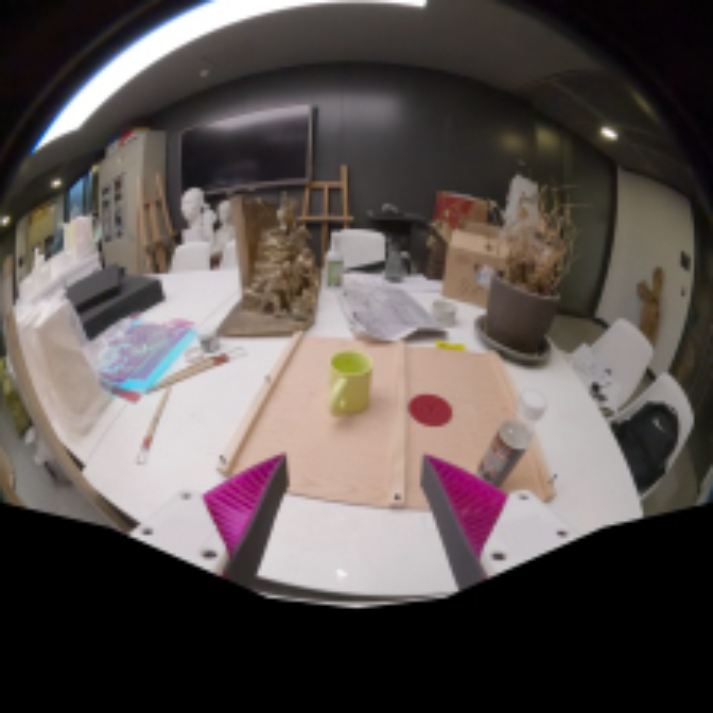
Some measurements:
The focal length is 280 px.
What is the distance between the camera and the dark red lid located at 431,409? 53.9 cm
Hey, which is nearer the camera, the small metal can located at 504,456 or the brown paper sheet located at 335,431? the small metal can
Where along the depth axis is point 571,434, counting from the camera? 46.6 cm
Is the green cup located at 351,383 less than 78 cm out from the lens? yep
